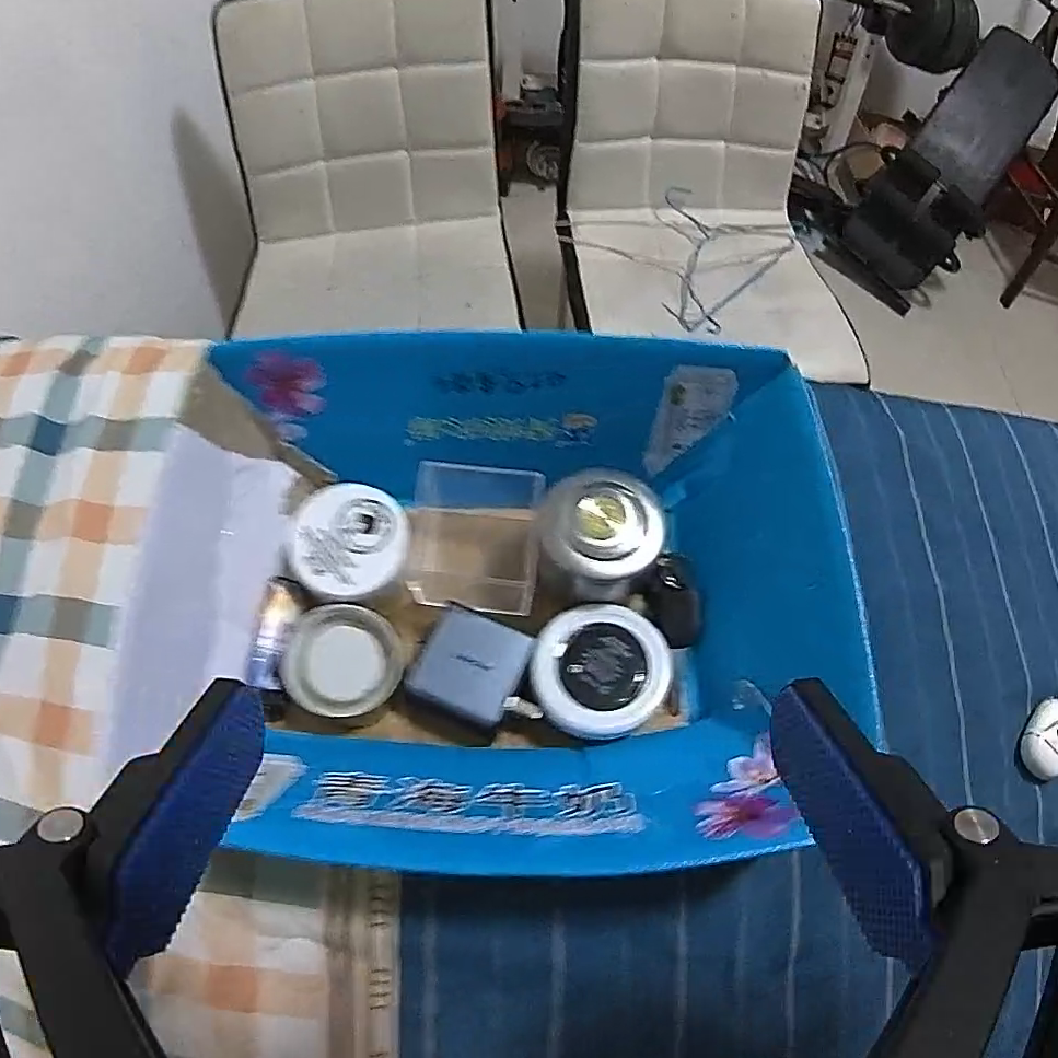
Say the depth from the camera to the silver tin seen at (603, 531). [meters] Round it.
about 0.35 meters
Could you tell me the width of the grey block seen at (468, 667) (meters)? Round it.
about 0.05 meters
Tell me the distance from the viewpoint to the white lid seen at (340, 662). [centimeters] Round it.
about 34 centimeters
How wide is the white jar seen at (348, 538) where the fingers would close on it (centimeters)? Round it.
about 7 centimeters
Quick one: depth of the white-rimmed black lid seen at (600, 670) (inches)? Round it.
about 13 inches
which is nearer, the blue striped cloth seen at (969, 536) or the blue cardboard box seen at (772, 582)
the blue cardboard box
